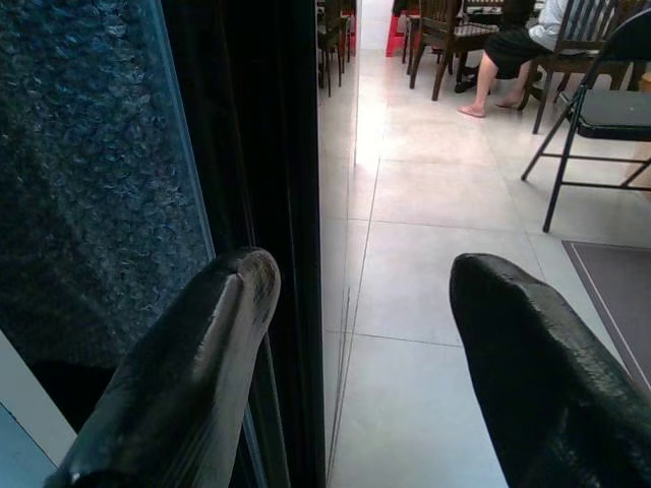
The surface at column 519, row 368 has a depth from the camera of 70 mm.
The surface at column 572, row 310 has a depth from the camera of 71 mm.
The surface at column 136, row 201 has a depth from the camera of 279 mm.
The surface at column 87, row 42 has a depth from the camera of 220 mm.
The surface at column 99, row 113 has a depth from the camera of 243 mm.
The surface at column 198, row 262 has a depth from the camera of 317 mm.
Measured point to point, the surface at column 572, row 310 and the surface at column 198, row 262 are 283 mm apart.
